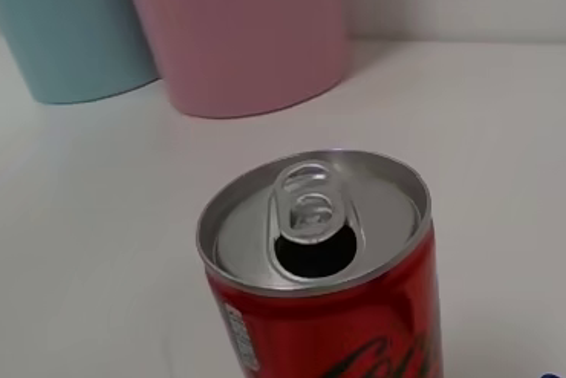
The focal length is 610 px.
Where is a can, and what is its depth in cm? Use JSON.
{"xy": [332, 340], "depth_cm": 12.1}
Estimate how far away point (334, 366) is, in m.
0.12
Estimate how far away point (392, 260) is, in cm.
11.6
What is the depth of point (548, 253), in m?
0.26
